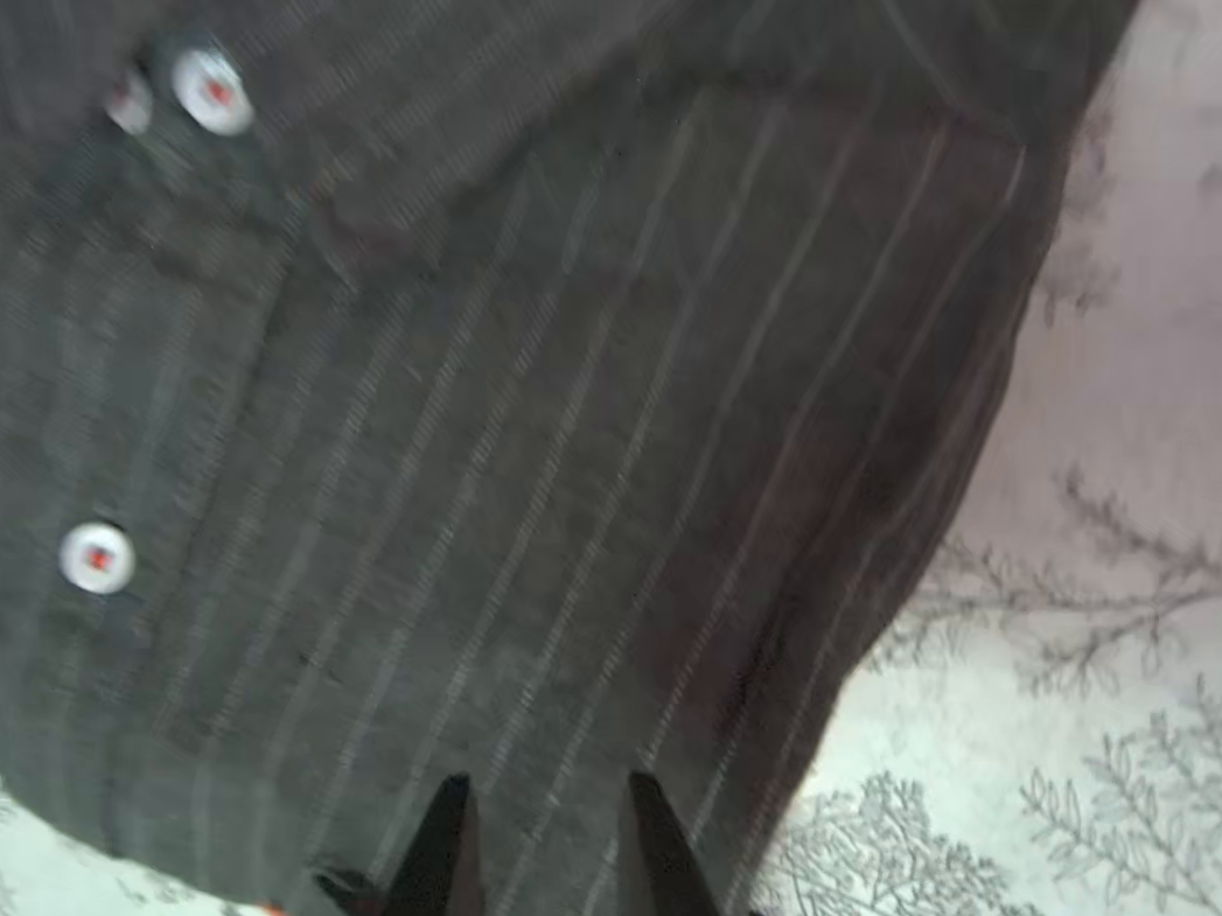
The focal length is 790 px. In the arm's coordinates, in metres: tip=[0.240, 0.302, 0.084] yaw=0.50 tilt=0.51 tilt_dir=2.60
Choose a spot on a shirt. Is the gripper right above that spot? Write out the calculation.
Shirt: pixel (503, 369)
Going straight down, the gripper lands at: (600, 696)
Gap right in the picture ~ -0.016 m
Gap up in the picture ~ 0.051 m
Picture right, in the arm's axes = (cos(yaw), sin(yaw)) = (cos(0.50), sin(0.50)) = (0.878, 0.479)
Picture up, in the arm's axes = (-sin(yaw), cos(yaw)) = (-0.479, 0.878)
Move = gap right * picture right + gap up * picture up = -0.016 * (0.878, 0.479) + 0.051 * (-0.479, 0.878) = (-0.038, 0.037) m
New position = tip + move = (0.240, 0.302) + (-0.038, 0.037) = (0.202, 0.339) m
Distance to move = sqrt((-0.038)**2 + 0.037**2) = 0.053 m
Lined up (within 0.02 m)? 0.053 >= 0.02, so no
